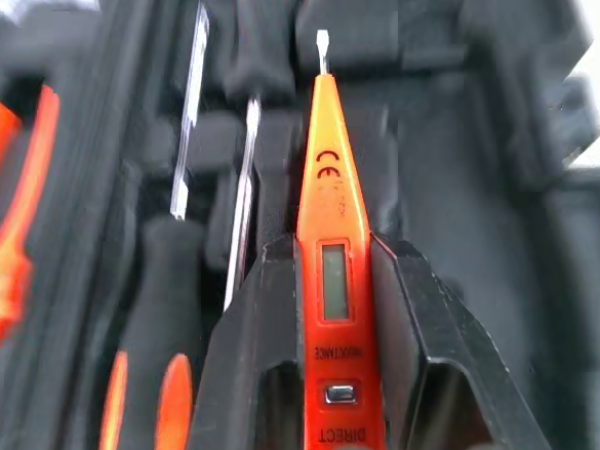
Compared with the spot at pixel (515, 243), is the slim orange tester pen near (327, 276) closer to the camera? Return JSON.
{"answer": true}
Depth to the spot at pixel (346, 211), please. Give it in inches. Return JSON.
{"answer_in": 3.6}
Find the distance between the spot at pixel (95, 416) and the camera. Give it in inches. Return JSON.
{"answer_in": 4.0}
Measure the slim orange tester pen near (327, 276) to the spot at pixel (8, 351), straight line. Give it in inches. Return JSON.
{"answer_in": 3.6}
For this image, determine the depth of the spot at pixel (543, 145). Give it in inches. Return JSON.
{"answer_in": 4.0}
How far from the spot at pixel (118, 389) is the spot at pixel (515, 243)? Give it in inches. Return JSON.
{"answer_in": 4.5}
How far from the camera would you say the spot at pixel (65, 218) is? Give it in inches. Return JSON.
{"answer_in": 4.6}
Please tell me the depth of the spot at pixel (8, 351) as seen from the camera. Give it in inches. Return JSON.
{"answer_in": 4.3}
